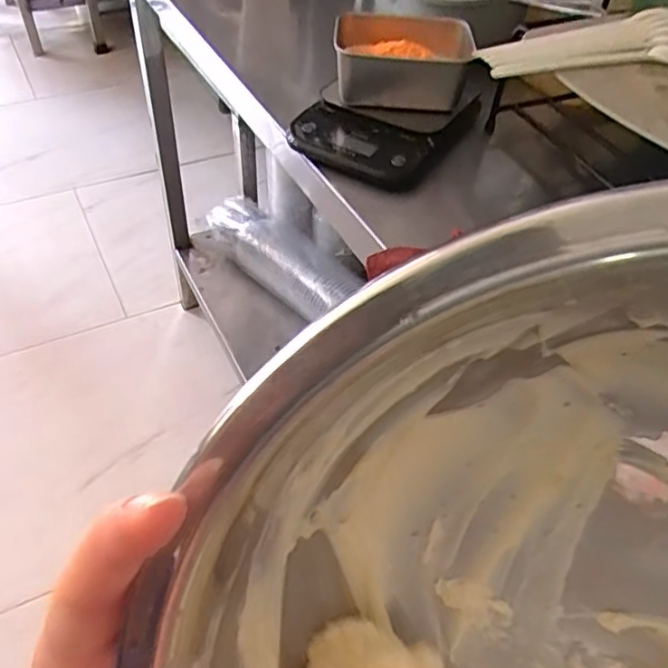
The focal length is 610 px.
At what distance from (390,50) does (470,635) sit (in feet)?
1.744

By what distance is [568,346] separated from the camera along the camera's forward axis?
197 millimetres

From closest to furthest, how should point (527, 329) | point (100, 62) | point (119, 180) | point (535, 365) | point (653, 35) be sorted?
1. point (527, 329)
2. point (535, 365)
3. point (653, 35)
4. point (119, 180)
5. point (100, 62)

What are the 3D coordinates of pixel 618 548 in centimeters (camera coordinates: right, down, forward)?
(9.6, 7.3, 20.8)

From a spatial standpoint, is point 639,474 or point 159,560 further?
point 639,474

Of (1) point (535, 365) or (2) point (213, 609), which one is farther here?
(1) point (535, 365)

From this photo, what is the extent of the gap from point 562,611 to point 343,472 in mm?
93

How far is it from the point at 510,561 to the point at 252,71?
93.7 cm

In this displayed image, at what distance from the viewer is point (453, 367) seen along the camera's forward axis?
19.2 cm

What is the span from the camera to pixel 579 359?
0.202 m

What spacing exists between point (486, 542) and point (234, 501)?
0.118 metres

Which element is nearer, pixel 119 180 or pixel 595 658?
pixel 595 658

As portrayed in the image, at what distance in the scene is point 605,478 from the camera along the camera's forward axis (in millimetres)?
207

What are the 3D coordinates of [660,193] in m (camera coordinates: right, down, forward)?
(0.057, -0.025, 0.109)

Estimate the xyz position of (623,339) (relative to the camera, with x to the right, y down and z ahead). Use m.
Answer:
(0.091, 0.002, 0.194)

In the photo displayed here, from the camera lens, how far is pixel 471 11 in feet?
2.198

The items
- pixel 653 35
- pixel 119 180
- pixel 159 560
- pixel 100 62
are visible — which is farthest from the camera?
pixel 100 62

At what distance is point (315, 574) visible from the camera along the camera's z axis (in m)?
0.221

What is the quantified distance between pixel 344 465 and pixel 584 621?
10.1 centimetres

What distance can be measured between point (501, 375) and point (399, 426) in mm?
38

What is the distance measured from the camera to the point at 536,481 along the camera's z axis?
0.687ft

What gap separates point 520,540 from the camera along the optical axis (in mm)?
213

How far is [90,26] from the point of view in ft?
7.819
